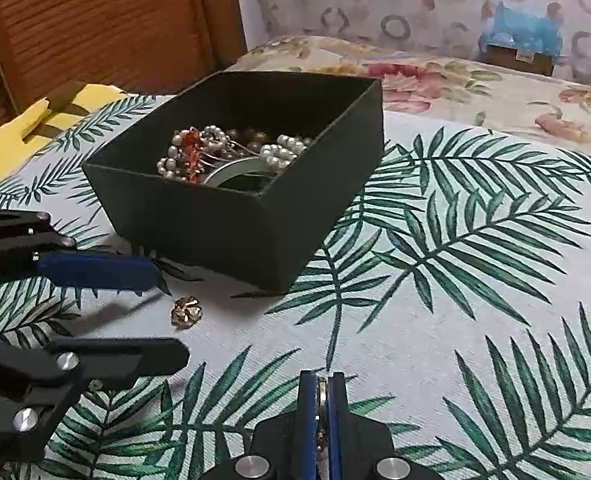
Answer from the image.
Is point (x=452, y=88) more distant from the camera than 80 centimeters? yes
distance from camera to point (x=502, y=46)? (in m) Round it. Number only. 1.52
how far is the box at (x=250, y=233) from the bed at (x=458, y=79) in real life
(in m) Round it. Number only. 1.13
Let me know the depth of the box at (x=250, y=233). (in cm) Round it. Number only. 17
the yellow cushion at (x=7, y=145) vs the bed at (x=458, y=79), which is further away bed
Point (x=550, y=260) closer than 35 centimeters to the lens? yes
